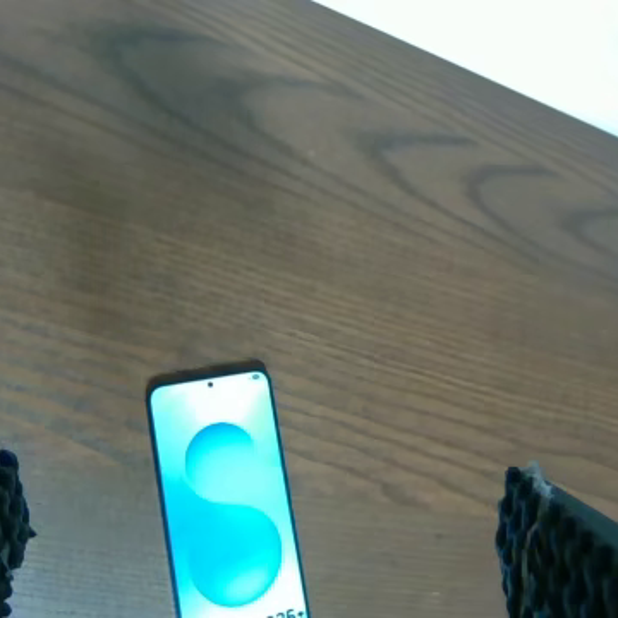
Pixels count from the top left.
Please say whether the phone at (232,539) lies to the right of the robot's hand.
No
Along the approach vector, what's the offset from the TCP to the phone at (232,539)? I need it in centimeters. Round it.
15 cm
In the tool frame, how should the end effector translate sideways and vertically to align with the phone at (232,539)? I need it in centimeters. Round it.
Left 2 cm; down 18 cm
